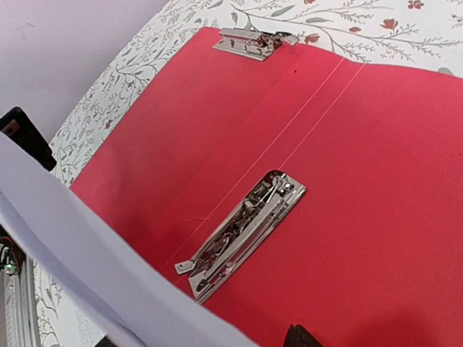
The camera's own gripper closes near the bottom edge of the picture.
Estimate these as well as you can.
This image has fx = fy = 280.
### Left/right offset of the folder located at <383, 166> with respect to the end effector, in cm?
Looks like 10.5 cm right.

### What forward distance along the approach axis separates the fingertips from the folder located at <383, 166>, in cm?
Approximately 7.3 cm.

